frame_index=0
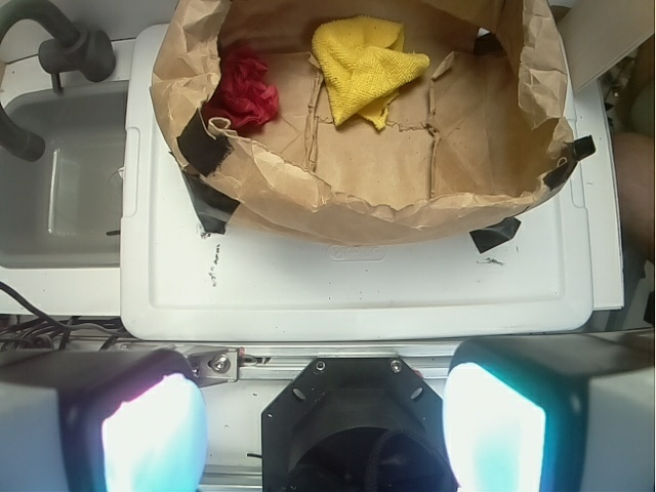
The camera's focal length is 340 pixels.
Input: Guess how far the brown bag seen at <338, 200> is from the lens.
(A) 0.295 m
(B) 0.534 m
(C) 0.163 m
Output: C
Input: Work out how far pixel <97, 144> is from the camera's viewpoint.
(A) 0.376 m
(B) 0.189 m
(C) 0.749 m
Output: A
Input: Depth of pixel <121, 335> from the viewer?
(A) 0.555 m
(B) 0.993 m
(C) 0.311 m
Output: C
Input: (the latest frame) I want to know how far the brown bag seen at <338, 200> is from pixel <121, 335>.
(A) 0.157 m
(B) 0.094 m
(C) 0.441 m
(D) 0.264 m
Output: D
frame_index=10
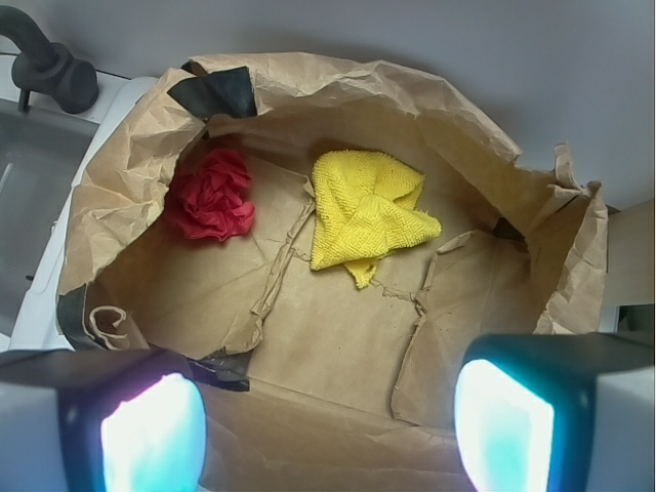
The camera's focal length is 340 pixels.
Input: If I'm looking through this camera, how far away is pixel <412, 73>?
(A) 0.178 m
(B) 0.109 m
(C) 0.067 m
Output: A
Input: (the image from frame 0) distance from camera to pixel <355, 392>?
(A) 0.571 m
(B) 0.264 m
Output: B
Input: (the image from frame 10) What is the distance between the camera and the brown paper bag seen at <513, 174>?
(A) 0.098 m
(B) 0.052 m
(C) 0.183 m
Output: C
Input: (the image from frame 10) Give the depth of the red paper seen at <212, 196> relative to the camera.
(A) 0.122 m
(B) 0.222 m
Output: B
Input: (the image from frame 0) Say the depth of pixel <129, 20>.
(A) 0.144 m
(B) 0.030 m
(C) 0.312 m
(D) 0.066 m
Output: C
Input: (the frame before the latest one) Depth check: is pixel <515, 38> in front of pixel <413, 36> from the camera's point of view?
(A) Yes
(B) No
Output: A
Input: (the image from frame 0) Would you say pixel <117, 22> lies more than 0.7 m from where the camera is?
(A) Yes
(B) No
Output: B
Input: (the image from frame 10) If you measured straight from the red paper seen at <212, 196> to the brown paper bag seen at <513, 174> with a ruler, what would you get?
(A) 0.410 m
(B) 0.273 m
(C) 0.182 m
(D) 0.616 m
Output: C
